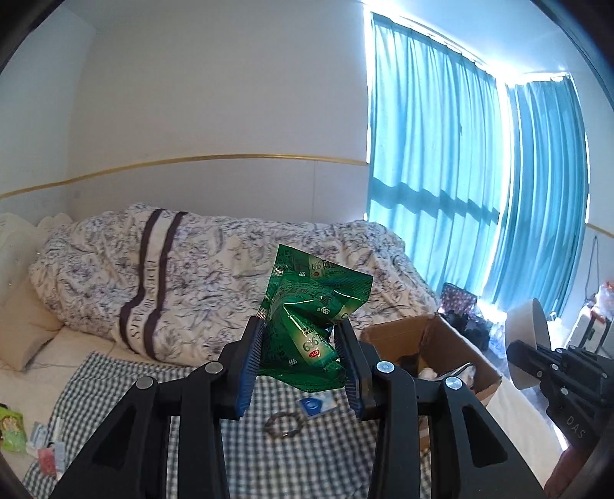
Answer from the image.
**I need to know: is the checked cloth at (115, 384) nearer the camera than the crumpled green sachet pack at (313, 326) is? Write 1 for yes and 0 for no.**
0

**Any idea how far the surface at (292, 86) is from the checked cloth at (115, 384)?**
A straight line from the surface at (292, 86) to the checked cloth at (115, 384) would be 153.0 cm long.

**Tell me if the surface at (313, 267) is beyond 5 cm from the camera. Write 1 for yes and 0 for no.**
1

